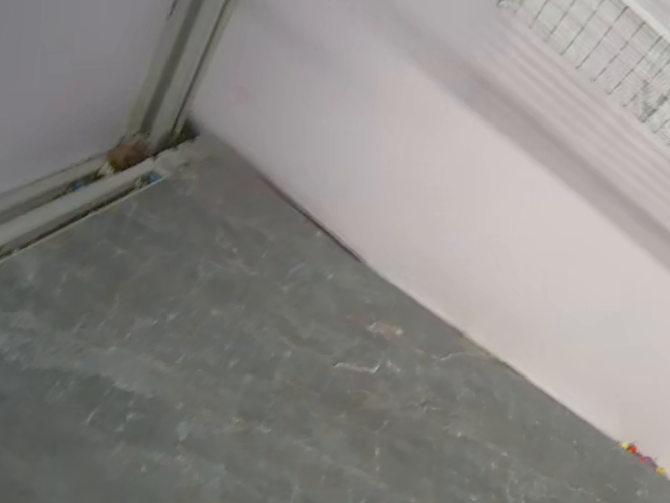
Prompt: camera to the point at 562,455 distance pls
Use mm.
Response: About 564 mm.

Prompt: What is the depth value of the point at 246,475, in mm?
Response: About 412 mm.

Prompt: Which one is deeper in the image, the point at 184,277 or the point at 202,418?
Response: The point at 184,277.

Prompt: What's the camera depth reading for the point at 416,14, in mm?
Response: About 594 mm.

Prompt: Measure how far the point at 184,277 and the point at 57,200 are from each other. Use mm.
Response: About 100 mm.

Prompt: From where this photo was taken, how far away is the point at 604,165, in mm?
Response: About 580 mm.

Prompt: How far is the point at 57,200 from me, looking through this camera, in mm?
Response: About 549 mm.

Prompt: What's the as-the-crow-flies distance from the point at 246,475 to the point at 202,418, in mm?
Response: About 44 mm.

